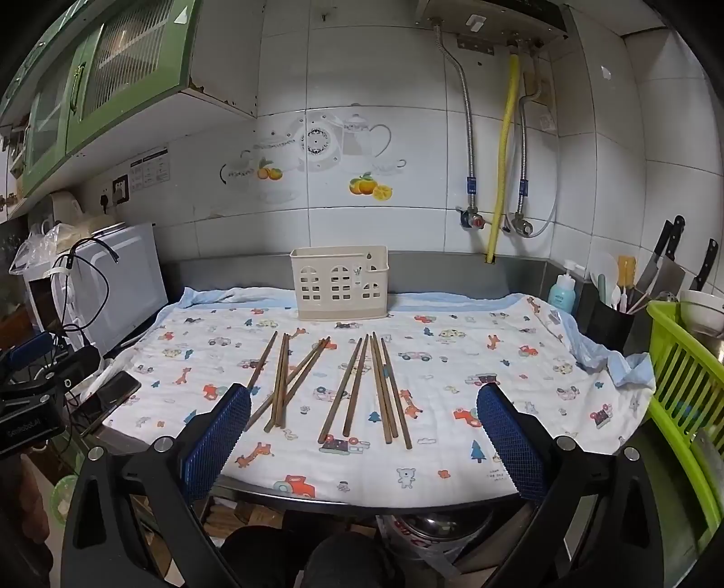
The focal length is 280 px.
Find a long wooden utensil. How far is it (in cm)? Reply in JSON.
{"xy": [348, 372], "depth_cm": 42.9}
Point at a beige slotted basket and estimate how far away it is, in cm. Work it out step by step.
Location: (338, 282)
Edge pixels: (294, 285), (387, 282)
Apparent size = √((387 - 294)² + (285 - 282)²) = 93 px
True size ≈ 18.9 cm
Distance from the camera = focal length · true size / apparent size = 280 · 18.9 / 93 = 56.9 cm
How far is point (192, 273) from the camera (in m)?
0.677
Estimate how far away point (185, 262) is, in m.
0.664
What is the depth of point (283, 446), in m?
0.299
